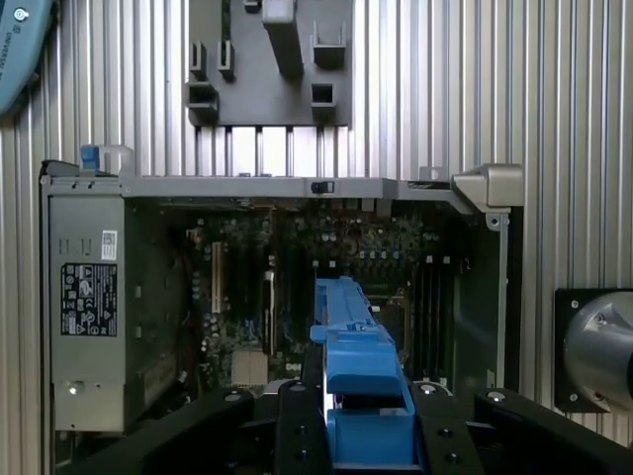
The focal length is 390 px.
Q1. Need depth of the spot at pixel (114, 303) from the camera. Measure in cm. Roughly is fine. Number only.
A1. 34

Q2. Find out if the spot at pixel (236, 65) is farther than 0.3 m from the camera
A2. Yes

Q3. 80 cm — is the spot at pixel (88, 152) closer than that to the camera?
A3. Yes

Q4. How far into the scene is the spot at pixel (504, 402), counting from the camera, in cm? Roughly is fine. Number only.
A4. 11

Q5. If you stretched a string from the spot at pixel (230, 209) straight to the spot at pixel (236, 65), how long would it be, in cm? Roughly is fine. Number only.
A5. 19

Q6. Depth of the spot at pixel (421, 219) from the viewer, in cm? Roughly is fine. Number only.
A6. 48

